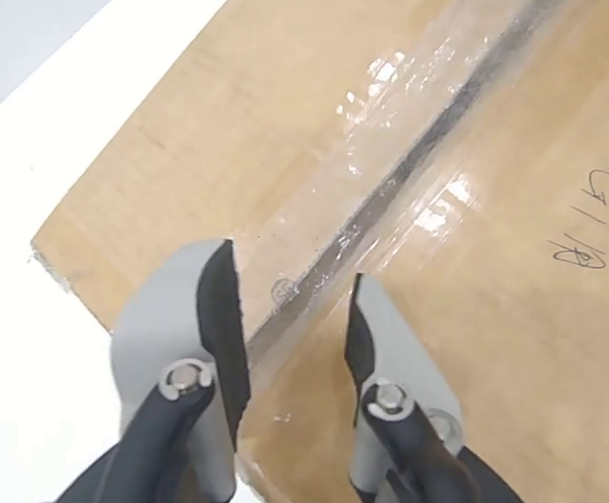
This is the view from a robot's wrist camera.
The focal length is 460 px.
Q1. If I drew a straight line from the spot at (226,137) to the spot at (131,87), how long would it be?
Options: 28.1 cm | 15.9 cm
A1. 28.1 cm

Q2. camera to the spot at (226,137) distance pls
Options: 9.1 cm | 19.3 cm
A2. 19.3 cm

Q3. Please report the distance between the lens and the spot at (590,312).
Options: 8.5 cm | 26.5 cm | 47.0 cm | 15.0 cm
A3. 15.0 cm

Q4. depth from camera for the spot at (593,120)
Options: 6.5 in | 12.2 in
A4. 6.5 in

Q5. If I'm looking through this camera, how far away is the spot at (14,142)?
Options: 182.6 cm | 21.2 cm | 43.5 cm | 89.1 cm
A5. 43.5 cm

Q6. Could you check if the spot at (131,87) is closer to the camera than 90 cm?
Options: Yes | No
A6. Yes

